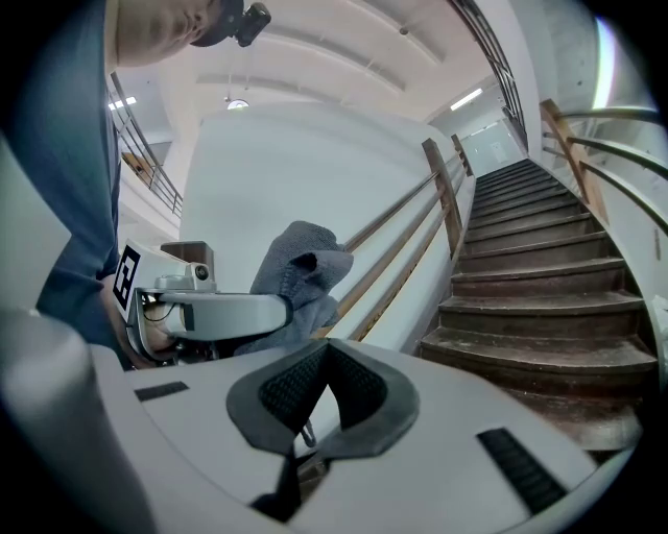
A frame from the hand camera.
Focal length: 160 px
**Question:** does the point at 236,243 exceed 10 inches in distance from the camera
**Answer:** yep

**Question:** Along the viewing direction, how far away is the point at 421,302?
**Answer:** about 43.1 inches

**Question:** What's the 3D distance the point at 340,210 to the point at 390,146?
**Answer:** about 37.1 inches

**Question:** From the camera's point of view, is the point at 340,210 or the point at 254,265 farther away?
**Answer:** the point at 340,210

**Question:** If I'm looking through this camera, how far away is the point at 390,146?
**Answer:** about 45.5 inches

